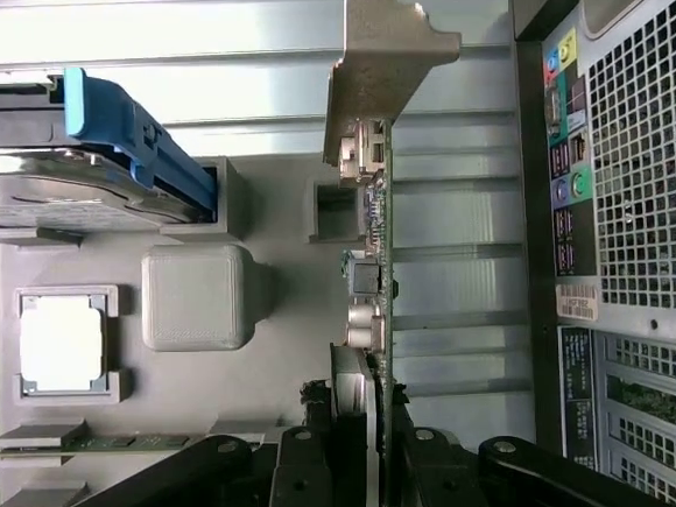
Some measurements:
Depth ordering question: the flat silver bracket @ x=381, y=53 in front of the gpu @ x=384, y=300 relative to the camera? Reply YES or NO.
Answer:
YES
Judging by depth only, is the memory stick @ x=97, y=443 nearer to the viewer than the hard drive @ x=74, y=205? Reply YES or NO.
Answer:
NO
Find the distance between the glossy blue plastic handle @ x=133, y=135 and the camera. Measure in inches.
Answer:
4.8
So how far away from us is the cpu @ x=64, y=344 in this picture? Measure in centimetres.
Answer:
24.0
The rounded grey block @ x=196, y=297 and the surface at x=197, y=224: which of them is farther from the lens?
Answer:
surface at x=197, y=224
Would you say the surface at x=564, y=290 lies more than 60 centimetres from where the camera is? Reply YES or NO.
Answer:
NO
